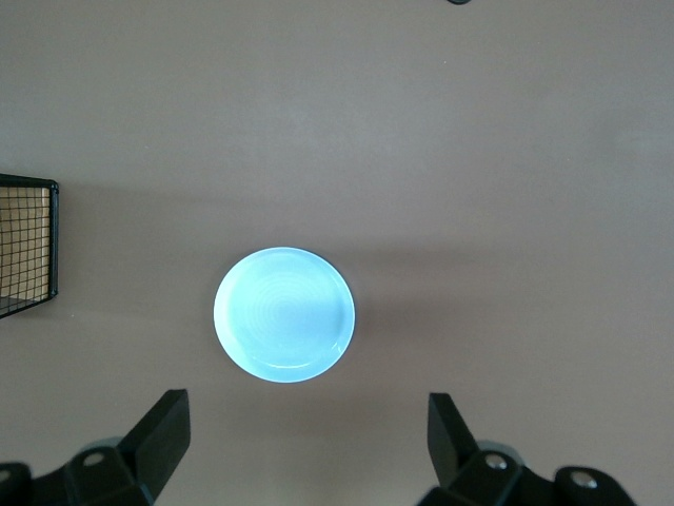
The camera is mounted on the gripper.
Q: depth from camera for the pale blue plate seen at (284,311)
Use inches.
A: around 21.7 in
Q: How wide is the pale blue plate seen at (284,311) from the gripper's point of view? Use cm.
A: around 18.6 cm
